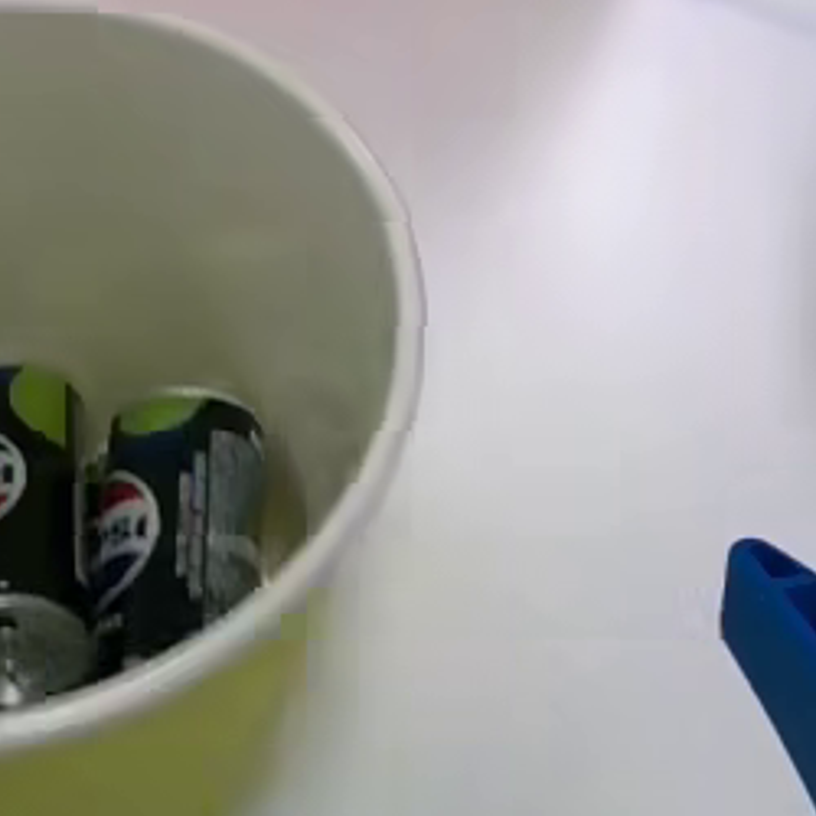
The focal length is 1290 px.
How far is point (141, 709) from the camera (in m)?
0.236
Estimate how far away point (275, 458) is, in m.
0.427
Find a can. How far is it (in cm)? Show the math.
Location: (174, 530)
Opposite edges: (93, 528), (259, 528)
Span in the image = 259 − 93 = 166 px
Real span ≈ 4.9 cm
Distance from the camera = focal length × real span / span in the image = 1290 × 4.9 / 166 = 38.1 cm
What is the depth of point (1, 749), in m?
0.231
